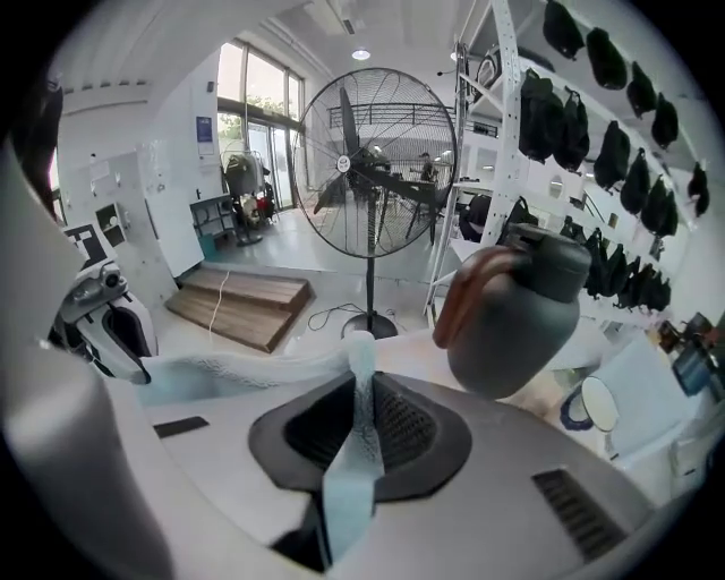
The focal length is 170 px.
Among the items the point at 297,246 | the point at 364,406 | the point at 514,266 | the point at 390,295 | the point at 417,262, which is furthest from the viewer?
the point at 297,246

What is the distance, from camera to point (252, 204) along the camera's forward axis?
2.70m

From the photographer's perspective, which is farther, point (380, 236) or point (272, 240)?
point (272, 240)

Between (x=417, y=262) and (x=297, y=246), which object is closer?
(x=417, y=262)

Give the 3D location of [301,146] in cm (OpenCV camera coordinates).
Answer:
(-30.6, -67.3, 64.9)

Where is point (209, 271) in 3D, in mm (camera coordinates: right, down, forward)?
(-2022, -215, 1739)

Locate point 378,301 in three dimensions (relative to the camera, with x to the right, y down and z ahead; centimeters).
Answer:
(11.5, 12.6, 153.3)

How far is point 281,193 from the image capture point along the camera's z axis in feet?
12.97

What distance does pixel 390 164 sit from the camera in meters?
0.57

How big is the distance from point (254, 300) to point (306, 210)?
3.332 ft

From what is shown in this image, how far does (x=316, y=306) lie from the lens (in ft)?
5.05

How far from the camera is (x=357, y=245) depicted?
2.665ft

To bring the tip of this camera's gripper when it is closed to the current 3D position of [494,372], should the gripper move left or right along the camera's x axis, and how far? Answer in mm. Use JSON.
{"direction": "right", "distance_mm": 163}

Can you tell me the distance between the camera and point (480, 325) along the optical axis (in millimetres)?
163

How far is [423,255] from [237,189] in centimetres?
326.4

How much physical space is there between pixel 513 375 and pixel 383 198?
2.260ft

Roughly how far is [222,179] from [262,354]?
10.380 feet

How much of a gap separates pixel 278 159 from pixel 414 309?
16.049 feet

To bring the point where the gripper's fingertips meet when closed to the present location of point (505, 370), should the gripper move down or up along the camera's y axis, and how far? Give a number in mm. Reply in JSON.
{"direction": "down", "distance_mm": 46}

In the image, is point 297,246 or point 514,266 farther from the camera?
point 297,246

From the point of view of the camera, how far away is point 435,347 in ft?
0.91

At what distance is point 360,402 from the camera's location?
0.10 metres

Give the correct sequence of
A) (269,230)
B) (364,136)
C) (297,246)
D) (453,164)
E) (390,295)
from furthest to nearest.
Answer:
1. (269,230)
2. (297,246)
3. (390,295)
4. (364,136)
5. (453,164)

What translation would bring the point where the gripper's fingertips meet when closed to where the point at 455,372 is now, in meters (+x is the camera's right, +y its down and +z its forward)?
(0.140, 0.071, 0.114)

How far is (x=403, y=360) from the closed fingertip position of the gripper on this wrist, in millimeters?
179

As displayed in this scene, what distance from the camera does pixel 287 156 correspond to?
3.80 meters

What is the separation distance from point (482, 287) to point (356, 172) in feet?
2.15
